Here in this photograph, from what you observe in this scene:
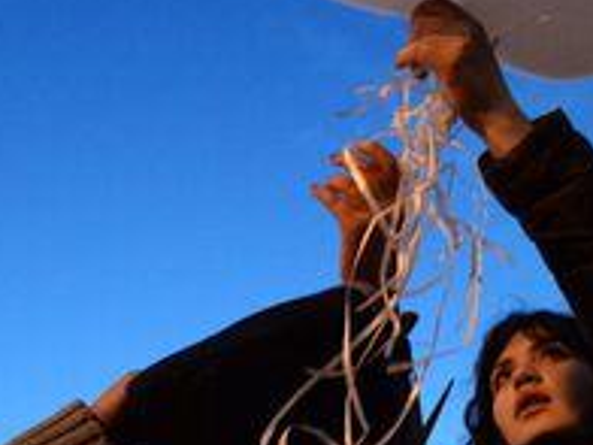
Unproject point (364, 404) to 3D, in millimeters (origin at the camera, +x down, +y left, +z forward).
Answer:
(317, -123, 1761)

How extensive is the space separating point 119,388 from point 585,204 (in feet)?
2.79

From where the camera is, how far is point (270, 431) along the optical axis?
1.53 meters

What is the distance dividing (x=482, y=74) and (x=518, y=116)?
0.11 meters

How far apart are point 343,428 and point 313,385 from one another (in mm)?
140

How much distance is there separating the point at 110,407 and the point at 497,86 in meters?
0.90

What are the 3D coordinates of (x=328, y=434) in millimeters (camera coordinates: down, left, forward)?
(353, -58, 1693)

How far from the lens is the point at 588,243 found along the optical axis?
5.72ft

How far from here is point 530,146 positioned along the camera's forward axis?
179 cm

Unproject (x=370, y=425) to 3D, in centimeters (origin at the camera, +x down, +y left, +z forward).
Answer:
(36, -14, 180)

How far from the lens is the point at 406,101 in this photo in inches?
77.8

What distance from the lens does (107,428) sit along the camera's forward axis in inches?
61.9

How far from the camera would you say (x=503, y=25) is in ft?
7.06

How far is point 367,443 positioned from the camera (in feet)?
6.02

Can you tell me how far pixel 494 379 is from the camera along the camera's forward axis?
2.55 meters

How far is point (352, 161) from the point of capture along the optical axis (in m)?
1.98

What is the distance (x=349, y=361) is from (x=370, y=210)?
439 millimetres

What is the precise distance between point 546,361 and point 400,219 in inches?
26.9
